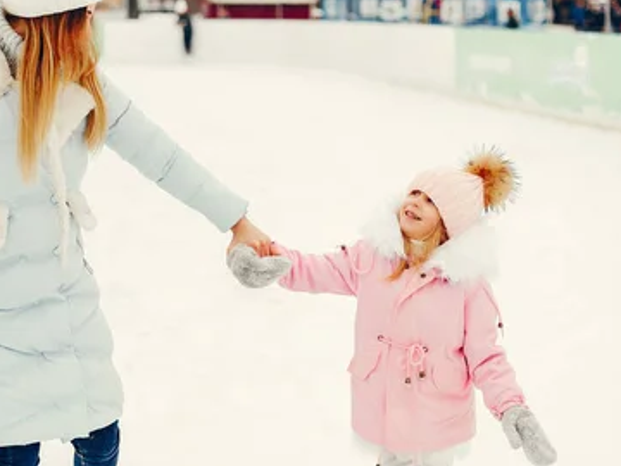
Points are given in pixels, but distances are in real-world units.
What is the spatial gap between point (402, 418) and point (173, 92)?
1344cm

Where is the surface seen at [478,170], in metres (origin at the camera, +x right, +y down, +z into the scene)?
(0.30, -0.11, 2.37)

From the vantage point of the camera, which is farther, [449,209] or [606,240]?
[606,240]

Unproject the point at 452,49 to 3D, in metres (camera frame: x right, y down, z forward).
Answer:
(1.54, -1.99, 14.66)

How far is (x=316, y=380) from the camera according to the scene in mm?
4098

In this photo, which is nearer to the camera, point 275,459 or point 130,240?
point 275,459

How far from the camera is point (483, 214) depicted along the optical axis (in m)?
2.36

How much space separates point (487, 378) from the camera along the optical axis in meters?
2.26

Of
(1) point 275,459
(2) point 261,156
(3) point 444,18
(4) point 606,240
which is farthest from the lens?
(3) point 444,18

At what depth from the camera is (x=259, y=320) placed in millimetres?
4839

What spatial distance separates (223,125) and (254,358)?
760 centimetres

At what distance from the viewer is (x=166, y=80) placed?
57.3 ft

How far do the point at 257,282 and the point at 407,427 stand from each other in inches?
14.3

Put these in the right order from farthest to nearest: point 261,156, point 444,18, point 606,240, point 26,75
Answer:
1. point 444,18
2. point 261,156
3. point 606,240
4. point 26,75

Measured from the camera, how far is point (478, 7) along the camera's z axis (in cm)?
1565

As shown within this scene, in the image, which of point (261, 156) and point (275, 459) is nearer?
point (275, 459)

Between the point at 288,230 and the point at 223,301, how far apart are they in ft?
5.45

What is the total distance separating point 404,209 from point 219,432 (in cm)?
143

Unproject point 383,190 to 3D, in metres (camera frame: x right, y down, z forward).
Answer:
(0.44, -0.26, 8.15)

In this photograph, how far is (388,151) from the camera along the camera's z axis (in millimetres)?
9949

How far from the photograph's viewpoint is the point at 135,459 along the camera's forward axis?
337cm

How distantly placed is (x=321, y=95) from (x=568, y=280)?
380 inches

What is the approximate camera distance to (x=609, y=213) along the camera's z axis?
7.07 m
